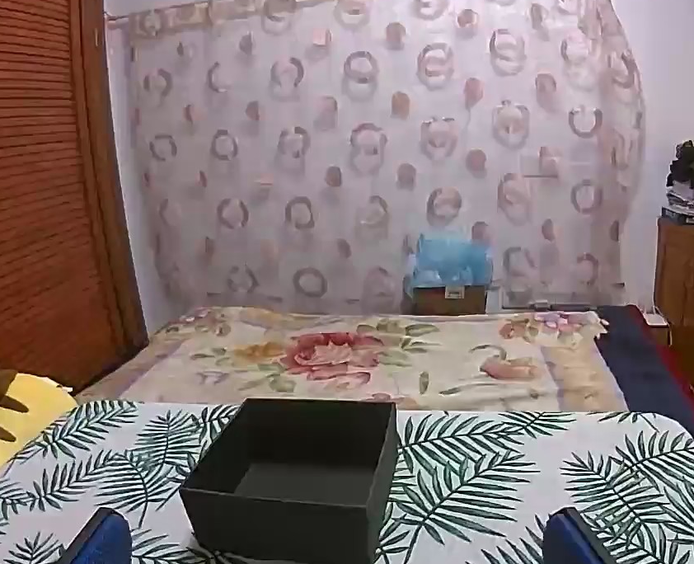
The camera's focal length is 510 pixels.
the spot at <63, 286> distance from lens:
4.0 ft
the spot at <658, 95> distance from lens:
6.1 ft
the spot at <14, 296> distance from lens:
3.4 ft
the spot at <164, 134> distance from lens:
7.4 ft
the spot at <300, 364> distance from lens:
4.3 ft
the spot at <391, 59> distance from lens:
6.8 ft
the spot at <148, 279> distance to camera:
8.0 ft
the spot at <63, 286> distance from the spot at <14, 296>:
0.6 ft
